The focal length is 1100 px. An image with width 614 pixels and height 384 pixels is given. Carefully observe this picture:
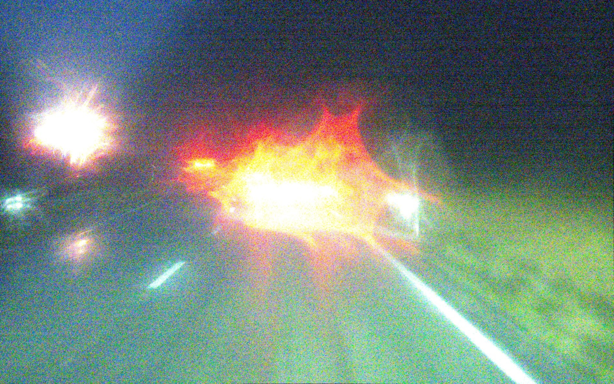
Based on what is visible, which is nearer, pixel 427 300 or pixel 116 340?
pixel 116 340

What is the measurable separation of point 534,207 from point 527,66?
10.7 meters

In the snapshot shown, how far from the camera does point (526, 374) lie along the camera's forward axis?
27.2ft

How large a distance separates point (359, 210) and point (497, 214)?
4.82 m

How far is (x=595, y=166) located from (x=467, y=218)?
12.4 feet

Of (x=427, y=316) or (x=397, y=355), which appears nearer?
(x=397, y=355)

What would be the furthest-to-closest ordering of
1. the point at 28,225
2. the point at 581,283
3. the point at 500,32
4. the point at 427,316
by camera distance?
the point at 500,32, the point at 28,225, the point at 581,283, the point at 427,316

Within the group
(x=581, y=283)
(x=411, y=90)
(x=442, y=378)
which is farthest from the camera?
(x=411, y=90)

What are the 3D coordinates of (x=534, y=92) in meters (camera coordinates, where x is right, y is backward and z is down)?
(6.65, -31.76, -2.75)

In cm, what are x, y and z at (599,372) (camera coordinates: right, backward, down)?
(210, -782, 131)

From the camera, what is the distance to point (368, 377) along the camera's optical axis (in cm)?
803

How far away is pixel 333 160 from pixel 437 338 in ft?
54.1

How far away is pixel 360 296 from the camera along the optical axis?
13.7 meters

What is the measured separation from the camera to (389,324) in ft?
35.8

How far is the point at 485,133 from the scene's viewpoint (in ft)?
118

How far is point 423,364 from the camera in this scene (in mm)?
8985

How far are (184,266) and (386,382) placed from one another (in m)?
9.67

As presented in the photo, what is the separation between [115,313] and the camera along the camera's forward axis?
38.1 feet

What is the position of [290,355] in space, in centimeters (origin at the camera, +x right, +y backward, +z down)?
(-12, -908, 138)

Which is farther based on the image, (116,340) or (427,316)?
(427,316)

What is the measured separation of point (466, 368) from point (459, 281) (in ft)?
18.1

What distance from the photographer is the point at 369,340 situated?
9.95 meters

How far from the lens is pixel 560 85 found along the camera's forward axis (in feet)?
107
